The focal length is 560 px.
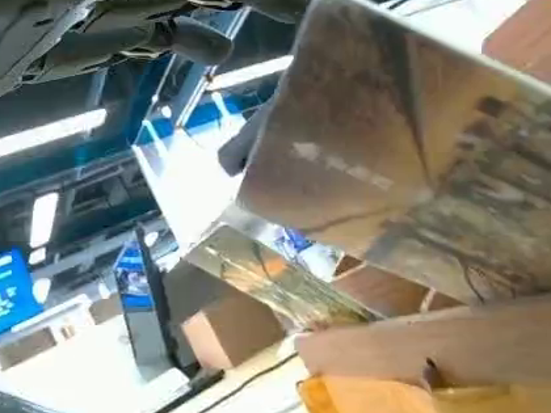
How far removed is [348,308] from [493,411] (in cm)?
5.5

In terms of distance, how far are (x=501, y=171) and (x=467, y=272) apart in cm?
3.0

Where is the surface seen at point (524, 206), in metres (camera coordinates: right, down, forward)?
(0.031, 0.000, 0.069)

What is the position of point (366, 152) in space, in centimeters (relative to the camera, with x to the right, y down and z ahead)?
(1.2, -0.7, 7.1)

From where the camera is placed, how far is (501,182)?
0.217ft

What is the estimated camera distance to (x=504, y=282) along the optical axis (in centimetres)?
8.8

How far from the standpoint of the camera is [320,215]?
0.297ft

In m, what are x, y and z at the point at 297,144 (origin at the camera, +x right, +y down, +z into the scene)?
(0.003, -0.008, 0.075)

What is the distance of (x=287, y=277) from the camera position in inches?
6.00

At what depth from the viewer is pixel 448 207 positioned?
7.6 cm

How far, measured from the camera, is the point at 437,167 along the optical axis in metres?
0.069

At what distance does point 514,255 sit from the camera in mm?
79

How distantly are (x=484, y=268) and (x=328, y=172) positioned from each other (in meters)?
0.030

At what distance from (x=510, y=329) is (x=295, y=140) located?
0.160 feet

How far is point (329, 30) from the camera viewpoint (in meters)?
0.055

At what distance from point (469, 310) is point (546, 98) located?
56 mm

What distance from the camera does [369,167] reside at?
7.4 cm
